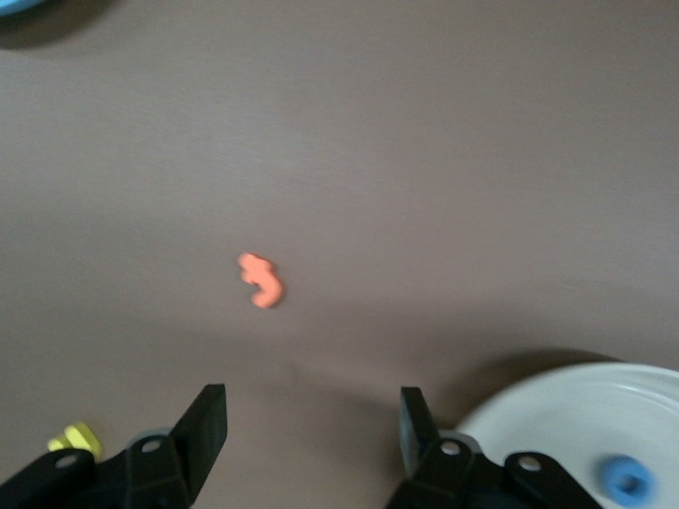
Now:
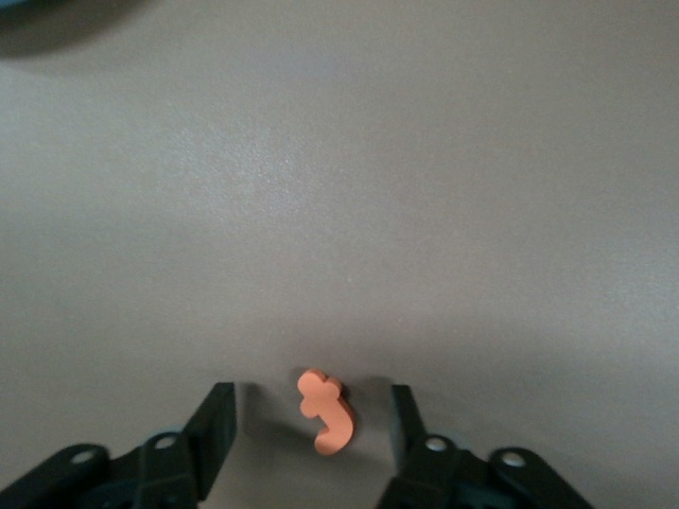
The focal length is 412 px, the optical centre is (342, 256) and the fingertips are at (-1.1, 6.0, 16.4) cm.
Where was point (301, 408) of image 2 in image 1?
[241, 276]
